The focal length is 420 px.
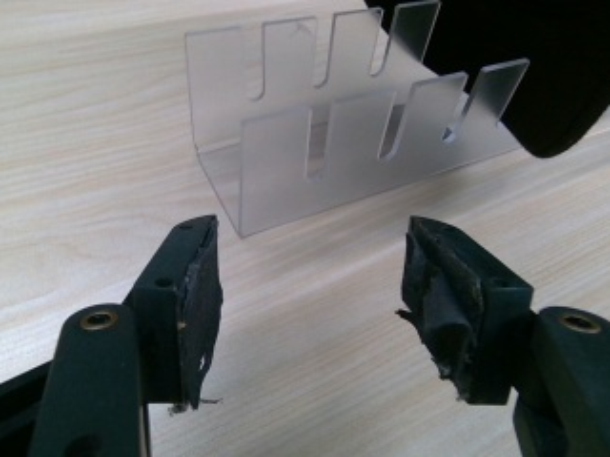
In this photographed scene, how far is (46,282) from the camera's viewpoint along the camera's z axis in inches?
6.79

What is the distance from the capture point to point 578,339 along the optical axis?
6.5 cm

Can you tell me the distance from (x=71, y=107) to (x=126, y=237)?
112mm

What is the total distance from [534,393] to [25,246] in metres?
0.201

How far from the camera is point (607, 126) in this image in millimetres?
302

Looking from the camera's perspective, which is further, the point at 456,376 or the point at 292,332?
the point at 292,332

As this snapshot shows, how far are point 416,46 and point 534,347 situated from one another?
214 mm

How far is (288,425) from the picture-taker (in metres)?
0.151

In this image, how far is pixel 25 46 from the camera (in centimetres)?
28.0

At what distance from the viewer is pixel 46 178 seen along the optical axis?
8.24 inches

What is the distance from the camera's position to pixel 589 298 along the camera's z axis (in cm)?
20.7

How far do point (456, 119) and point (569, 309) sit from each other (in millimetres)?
154

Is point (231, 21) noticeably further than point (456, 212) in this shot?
Yes

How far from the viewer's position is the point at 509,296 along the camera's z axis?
7.4 cm

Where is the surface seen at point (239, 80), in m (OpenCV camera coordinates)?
(-0.033, -0.073, 0.203)

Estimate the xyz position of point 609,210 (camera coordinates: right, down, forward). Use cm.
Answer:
(17.3, -1.0, 24.6)

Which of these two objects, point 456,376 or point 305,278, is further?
point 305,278

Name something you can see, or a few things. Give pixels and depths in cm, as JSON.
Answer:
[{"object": "rack", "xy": [332, 143], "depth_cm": 17.5}, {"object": "cap", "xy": [561, 65], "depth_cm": 17.5}]
